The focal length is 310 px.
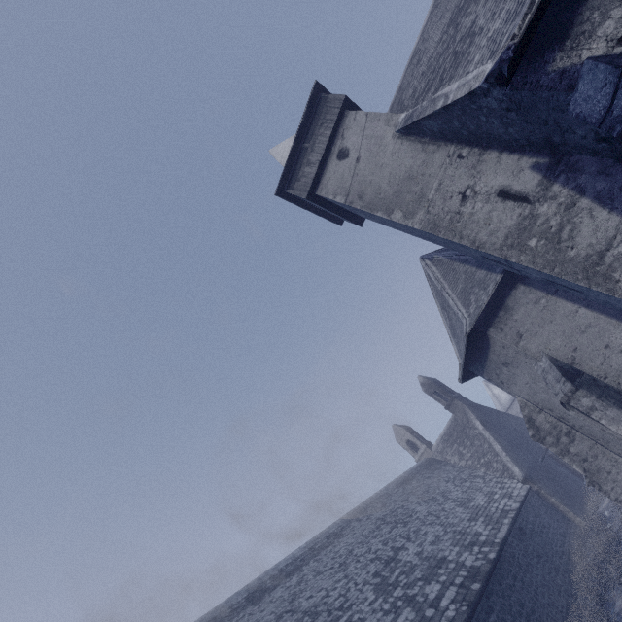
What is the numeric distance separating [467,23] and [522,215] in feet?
15.9

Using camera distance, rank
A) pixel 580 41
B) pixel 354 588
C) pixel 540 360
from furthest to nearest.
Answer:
1. pixel 354 588
2. pixel 540 360
3. pixel 580 41

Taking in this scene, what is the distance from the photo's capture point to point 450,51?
7.98m

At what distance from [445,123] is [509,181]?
2.10 m

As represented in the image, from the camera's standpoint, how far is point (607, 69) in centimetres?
416

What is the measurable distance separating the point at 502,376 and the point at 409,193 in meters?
8.32

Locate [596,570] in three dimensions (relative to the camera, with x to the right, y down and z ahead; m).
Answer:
(10.32, 9.40, 11.25)

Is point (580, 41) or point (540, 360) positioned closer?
point (580, 41)

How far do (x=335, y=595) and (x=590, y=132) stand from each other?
633 inches

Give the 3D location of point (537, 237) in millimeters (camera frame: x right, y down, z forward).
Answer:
(5108, -1652, 7000)

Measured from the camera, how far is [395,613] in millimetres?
10203

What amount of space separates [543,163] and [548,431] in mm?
9670

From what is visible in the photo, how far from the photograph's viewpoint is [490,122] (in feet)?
22.2

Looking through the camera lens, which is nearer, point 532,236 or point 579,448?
point 532,236

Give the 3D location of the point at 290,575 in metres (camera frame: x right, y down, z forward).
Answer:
(-0.96, 12.17, 14.30)

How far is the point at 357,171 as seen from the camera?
10.7 m

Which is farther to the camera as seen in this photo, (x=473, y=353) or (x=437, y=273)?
(x=437, y=273)

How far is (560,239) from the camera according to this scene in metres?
6.72

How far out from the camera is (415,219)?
9078mm

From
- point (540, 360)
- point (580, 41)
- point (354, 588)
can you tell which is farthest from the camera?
point (354, 588)

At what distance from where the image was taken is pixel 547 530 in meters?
14.9

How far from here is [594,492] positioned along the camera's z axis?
17.5 meters

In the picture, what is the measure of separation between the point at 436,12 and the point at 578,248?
30.6 ft
